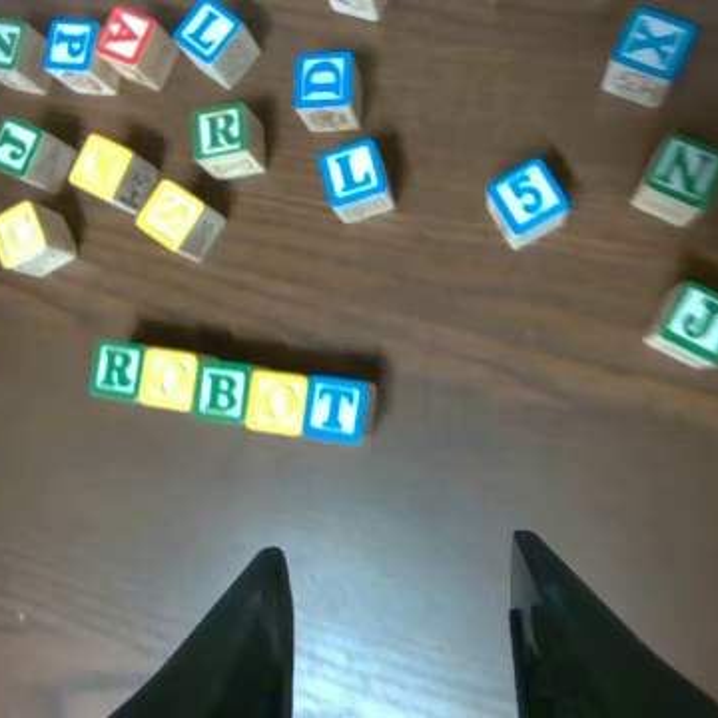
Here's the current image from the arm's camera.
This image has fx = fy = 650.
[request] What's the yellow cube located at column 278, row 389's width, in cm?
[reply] 2.8 centimetres.
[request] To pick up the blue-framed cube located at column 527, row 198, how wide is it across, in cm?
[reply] 3.6 centimetres.
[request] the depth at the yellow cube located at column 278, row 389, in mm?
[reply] 328 millimetres.
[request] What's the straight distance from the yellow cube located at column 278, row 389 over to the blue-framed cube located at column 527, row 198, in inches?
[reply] 6.1 inches.
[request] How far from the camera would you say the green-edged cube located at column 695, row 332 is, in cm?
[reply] 29.7 centimetres.
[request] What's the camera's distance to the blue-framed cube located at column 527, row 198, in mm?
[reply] 314 millimetres.
